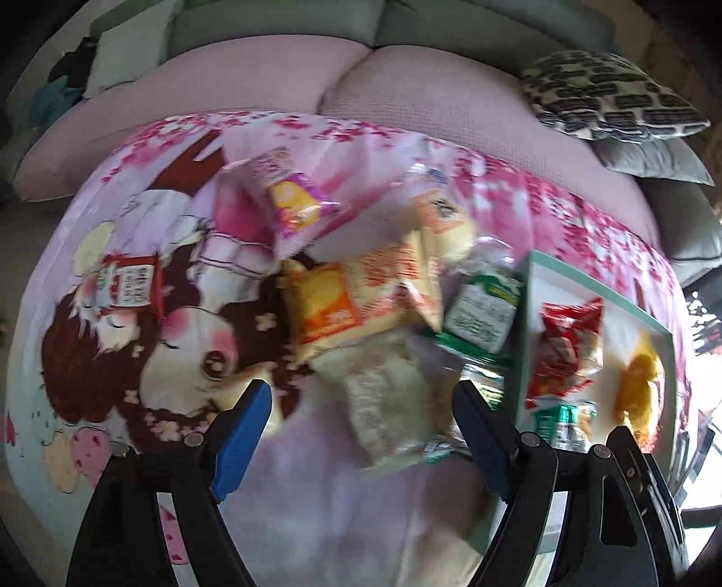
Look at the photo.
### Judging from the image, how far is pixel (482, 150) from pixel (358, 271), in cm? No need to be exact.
28 centimetres

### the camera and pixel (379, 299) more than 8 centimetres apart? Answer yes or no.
yes

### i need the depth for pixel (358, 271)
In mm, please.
150 millimetres

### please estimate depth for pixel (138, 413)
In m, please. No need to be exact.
0.14 metres

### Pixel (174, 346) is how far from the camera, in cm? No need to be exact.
16 centimetres

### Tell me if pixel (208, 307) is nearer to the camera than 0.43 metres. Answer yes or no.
yes

